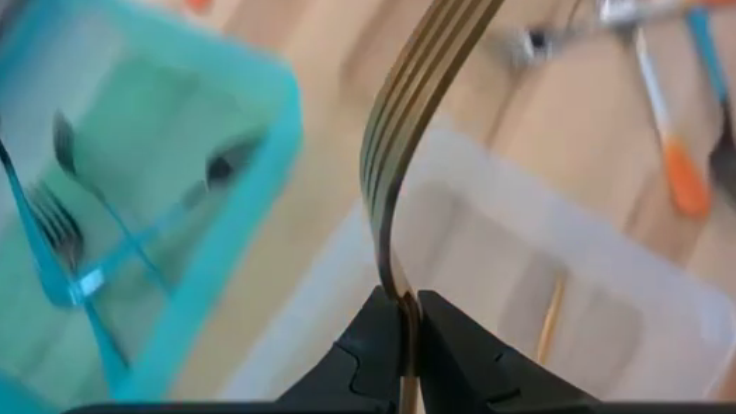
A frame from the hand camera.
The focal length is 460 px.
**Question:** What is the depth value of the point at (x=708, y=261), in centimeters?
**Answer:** 28.0 cm

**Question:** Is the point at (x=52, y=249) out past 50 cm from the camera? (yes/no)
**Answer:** No

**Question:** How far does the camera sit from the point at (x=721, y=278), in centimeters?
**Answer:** 27.7 cm

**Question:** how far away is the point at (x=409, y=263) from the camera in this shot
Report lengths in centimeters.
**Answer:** 29.5 cm

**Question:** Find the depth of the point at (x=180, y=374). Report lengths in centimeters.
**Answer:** 28.8 cm

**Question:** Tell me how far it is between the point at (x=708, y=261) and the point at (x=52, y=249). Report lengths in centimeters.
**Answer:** 43.1 cm

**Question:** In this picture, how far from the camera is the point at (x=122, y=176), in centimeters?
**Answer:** 32.5 cm

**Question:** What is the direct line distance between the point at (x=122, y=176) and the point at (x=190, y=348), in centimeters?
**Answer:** 13.3 cm

